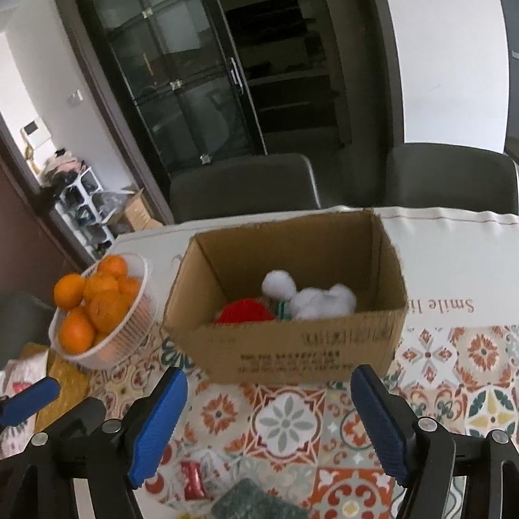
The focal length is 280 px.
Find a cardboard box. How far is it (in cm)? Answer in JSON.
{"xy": [309, 347], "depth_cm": 25.9}
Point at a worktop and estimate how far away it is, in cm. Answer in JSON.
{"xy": [487, 258], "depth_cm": 38.4}
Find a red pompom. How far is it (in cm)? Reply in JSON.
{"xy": [244, 310], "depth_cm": 32.1}
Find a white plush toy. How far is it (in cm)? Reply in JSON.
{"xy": [317, 302], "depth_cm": 28.5}
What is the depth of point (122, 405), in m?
0.383
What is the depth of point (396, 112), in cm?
94.4
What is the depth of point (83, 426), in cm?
11.5
